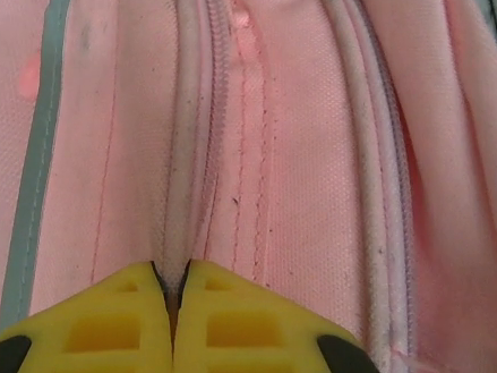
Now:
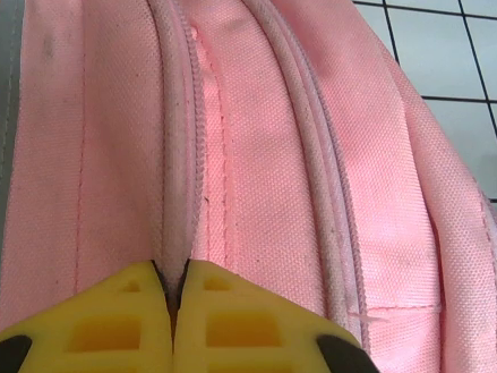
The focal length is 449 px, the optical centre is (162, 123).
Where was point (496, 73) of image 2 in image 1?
out of view
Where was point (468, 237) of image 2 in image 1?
out of view
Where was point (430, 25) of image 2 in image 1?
out of view
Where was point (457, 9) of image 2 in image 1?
out of view
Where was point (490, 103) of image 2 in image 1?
out of view
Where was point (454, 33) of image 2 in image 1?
out of view
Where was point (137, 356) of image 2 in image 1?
on the gripper
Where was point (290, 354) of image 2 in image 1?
on the gripper
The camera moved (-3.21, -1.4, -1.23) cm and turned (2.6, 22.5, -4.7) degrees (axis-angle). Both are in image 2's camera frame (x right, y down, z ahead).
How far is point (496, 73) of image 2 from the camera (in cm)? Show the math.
Match in image 1: out of view, so can't triangulate
Estimated depth: about 46.5 cm
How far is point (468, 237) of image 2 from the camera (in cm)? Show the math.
Match in image 1: out of view, so can't triangulate
Estimated depth: about 13.1 cm
